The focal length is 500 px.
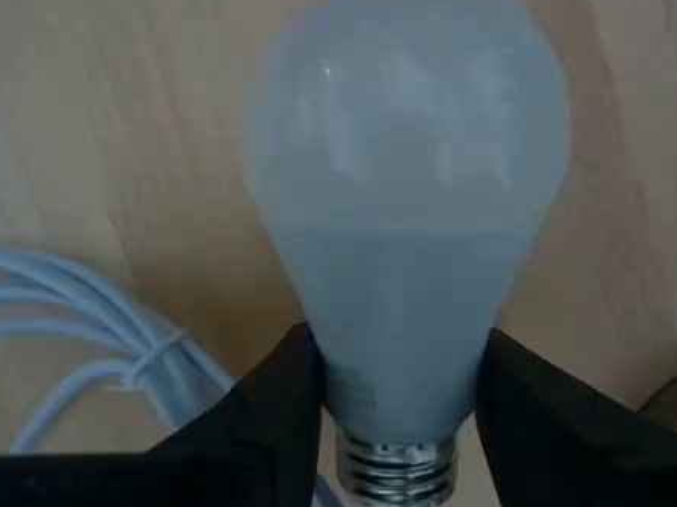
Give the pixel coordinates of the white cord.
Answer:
(0, 321)

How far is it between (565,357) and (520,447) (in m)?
0.06

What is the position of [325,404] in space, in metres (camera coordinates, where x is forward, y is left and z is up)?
(0.084, 0.002, -0.026)

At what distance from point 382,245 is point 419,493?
0.05 meters

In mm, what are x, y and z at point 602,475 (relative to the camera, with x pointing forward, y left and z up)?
(57, -31, -26)

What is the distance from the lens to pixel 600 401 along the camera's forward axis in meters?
0.07

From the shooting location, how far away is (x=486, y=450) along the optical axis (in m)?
0.09

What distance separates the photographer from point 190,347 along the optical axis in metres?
0.12

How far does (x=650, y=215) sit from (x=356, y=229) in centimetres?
8.5

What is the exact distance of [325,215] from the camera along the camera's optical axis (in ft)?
0.30

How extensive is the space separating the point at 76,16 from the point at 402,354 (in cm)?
11.0

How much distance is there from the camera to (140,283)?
0.13m

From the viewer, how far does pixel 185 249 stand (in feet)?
0.41

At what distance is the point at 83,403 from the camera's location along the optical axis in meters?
0.12

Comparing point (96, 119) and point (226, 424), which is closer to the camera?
point (226, 424)

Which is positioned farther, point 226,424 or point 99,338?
point 99,338

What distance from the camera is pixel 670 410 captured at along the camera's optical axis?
0.401 ft

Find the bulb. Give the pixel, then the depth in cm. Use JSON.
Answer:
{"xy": [403, 214], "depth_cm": 8.6}

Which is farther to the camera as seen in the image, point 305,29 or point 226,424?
point 305,29
